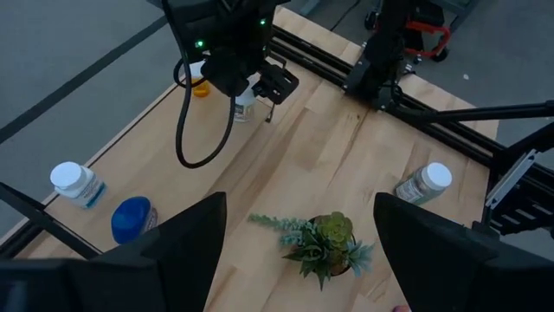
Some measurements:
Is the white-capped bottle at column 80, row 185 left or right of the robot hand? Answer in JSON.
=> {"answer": "left"}
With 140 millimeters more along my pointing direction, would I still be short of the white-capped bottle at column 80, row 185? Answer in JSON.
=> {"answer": true}
